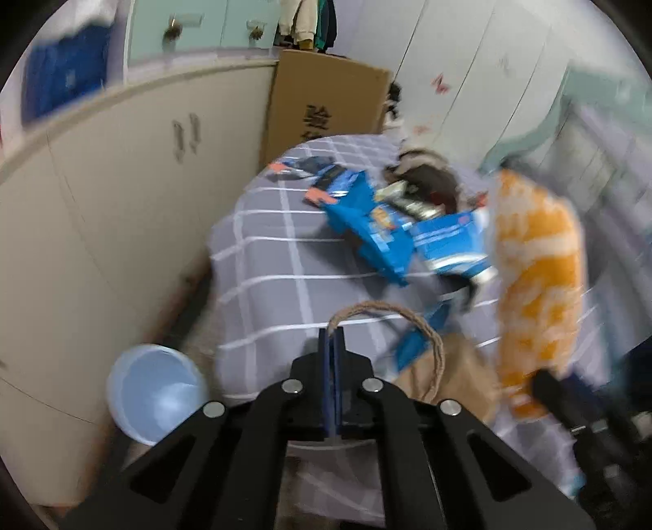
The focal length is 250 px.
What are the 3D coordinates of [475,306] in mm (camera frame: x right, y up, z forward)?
(120, -27, 177)

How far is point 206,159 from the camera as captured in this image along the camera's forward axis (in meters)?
0.693

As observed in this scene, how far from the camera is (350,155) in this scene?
29.9 cm

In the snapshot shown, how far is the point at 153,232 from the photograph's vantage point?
584mm

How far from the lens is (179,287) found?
836mm

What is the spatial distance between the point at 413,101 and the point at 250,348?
1705 millimetres

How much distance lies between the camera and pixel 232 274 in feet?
0.522

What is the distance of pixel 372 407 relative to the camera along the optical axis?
0.070 metres

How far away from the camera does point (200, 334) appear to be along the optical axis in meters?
0.796

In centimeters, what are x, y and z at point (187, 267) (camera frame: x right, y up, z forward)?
(-53.2, 1.8, 84.3)

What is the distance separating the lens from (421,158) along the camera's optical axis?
0.717 ft

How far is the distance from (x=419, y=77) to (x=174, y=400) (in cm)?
199.2

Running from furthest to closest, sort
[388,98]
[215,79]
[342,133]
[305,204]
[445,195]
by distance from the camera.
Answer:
[388,98], [342,133], [215,79], [445,195], [305,204]

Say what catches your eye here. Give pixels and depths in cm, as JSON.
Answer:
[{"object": "brown paper bag", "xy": [452, 367], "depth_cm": 12.0}]

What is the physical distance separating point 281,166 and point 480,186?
37.1 cm

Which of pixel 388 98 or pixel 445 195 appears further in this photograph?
pixel 388 98

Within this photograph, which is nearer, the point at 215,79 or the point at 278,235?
the point at 278,235

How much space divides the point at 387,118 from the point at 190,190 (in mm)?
1138
